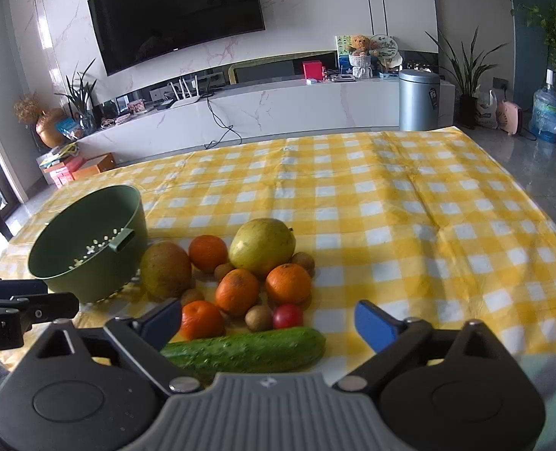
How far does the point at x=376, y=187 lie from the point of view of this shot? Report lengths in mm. 406 millimeters
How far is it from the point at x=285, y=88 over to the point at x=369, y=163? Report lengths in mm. 1334 millimeters
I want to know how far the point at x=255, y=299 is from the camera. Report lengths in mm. 262 millimeters
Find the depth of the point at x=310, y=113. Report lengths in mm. 1668 millimeters
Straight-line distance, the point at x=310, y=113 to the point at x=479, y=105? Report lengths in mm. 1227 millimeters
